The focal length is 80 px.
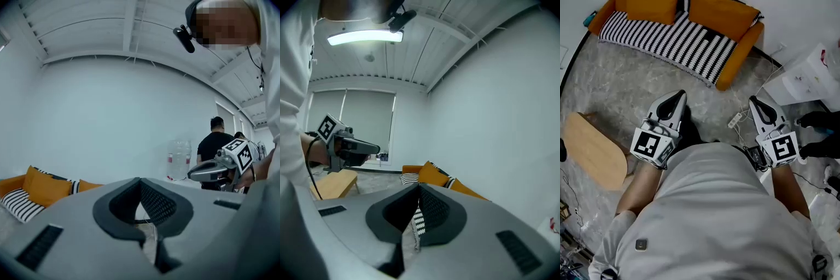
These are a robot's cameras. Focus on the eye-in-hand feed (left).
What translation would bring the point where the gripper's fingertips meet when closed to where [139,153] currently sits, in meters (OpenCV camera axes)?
(-0.012, 0.128, 0.982)

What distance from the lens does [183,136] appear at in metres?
1.246

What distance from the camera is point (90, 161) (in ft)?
3.177

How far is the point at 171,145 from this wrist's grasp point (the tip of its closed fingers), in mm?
910

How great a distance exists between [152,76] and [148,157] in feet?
4.591

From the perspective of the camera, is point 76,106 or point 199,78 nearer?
point 76,106

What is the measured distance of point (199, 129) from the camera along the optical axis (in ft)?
4.377

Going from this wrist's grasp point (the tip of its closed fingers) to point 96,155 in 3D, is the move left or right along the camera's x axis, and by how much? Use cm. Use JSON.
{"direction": "left", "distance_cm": 56.3}

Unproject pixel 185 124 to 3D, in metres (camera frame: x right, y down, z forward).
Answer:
(0.772, -0.262, 1.281)

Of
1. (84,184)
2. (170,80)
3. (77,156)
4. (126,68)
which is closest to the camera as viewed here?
(84,184)

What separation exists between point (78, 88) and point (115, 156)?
124.5 cm

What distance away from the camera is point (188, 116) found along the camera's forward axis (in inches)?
51.67

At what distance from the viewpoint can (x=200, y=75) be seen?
1286 millimetres

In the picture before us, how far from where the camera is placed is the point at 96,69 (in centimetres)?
108.7

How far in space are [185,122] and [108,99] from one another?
1.293 meters

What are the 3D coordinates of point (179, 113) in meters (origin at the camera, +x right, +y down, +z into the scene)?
(0.681, -0.448, 1.282)

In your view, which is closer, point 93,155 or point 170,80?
point 93,155

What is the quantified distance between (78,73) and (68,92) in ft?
1.421

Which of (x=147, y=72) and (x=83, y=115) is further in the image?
(x=147, y=72)

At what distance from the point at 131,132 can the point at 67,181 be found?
1.022 meters

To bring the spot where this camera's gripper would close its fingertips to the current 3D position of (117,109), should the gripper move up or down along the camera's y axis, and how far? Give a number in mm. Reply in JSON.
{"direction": "up", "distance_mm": 478}

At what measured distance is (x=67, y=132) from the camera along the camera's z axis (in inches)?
37.02

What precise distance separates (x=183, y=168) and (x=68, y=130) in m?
1.533

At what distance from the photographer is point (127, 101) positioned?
3.732 ft

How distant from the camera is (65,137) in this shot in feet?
3.039

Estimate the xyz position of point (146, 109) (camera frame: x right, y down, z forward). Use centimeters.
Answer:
(10.1, -45.0, 117.7)

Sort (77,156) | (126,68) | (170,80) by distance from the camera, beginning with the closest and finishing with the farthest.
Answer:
(77,156) → (126,68) → (170,80)
